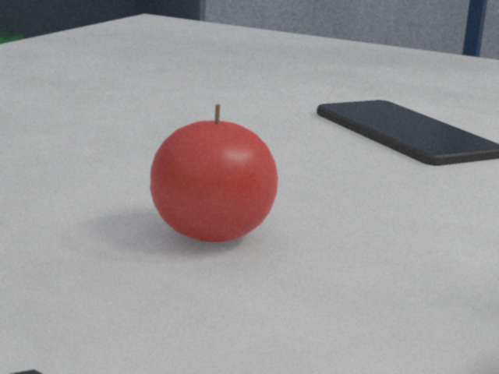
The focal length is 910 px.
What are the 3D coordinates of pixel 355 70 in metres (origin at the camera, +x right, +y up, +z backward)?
(0.111, 0.122, -0.951)

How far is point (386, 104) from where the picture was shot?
77.4 cm

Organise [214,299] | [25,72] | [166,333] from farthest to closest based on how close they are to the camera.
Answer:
1. [25,72]
2. [214,299]
3. [166,333]

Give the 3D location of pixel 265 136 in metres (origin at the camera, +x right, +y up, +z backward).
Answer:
(0.012, 0.038, -0.686)

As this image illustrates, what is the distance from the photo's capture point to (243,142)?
459 mm

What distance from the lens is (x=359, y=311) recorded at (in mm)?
415

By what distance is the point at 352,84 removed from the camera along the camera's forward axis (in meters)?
0.884

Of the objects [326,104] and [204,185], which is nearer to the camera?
[204,185]

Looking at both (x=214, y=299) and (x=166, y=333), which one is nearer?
(x=166, y=333)

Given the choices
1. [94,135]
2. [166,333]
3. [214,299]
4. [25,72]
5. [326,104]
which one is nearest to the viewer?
[166,333]

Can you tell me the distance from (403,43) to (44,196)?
3.029 m

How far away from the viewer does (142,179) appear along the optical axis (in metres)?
0.573

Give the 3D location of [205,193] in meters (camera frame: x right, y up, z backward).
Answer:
(-0.022, -0.003, -0.448)

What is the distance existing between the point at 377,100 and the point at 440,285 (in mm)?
361

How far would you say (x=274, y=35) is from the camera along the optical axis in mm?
1133

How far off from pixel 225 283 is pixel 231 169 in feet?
0.186

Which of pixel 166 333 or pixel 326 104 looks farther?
pixel 326 104

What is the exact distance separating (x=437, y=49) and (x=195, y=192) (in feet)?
10.555

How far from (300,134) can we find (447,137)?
111 millimetres

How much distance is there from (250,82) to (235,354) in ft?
1.716

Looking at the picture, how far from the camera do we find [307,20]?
3.166m

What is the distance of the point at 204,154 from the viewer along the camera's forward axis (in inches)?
17.72

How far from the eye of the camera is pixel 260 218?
468 mm
